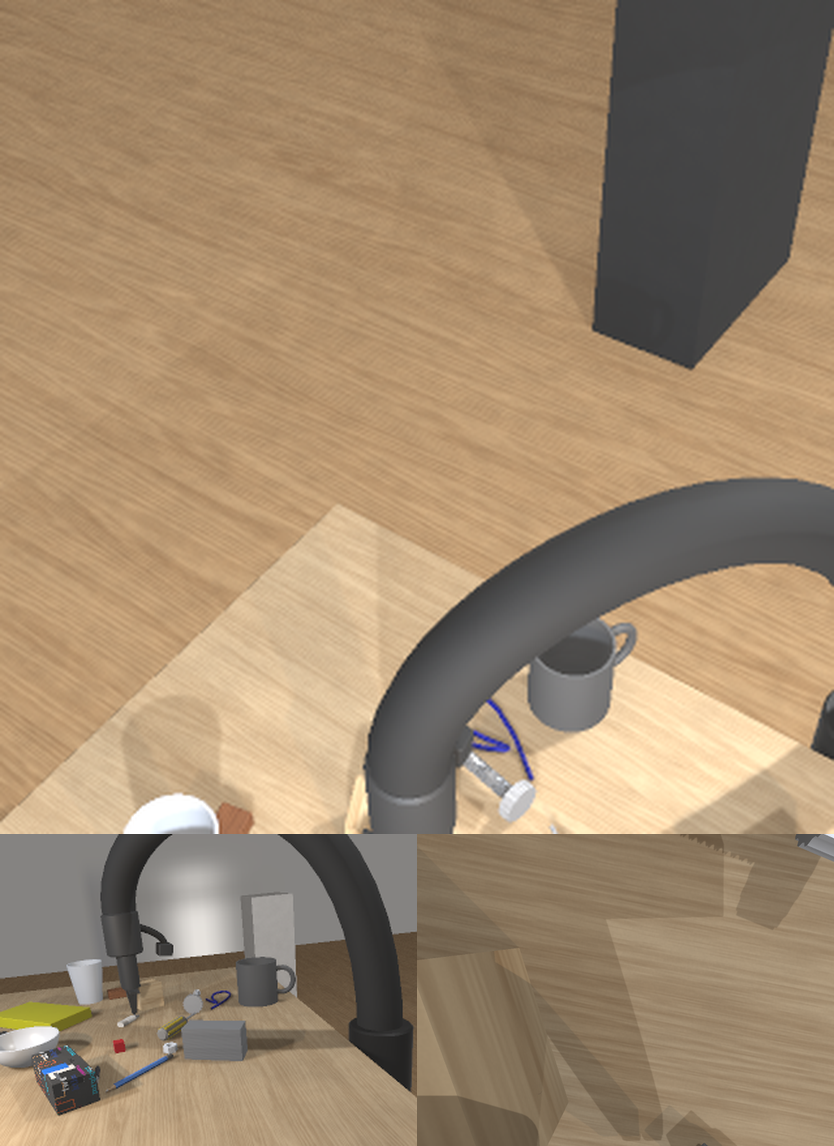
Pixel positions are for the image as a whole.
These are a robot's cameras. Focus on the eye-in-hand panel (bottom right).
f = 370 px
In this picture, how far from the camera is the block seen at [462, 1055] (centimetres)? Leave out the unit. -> 7.0
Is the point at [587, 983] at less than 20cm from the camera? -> Yes.
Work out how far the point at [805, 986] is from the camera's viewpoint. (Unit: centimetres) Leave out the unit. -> 10.9
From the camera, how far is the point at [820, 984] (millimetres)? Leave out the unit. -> 108
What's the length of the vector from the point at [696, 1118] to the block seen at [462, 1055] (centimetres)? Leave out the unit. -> 7.7
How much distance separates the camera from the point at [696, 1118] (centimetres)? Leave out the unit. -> 11.8
